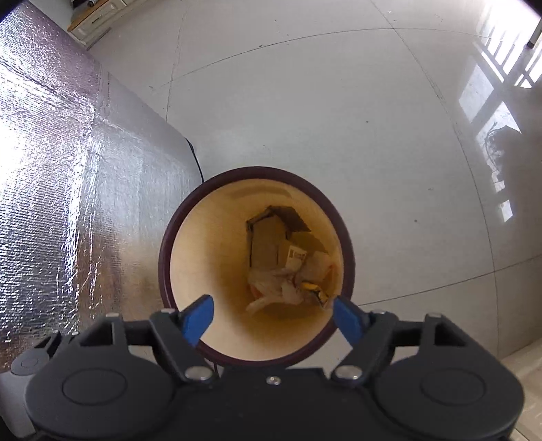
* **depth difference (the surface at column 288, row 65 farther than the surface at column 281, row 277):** 17 centimeters
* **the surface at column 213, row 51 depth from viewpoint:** 76 centimeters
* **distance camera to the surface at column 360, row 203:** 53 centimeters
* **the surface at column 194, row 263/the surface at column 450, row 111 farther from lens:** the surface at column 450, row 111
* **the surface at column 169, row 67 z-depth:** 81 centimeters
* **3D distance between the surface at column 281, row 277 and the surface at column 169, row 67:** 89 centimeters
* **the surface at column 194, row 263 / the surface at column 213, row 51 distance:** 79 centimeters
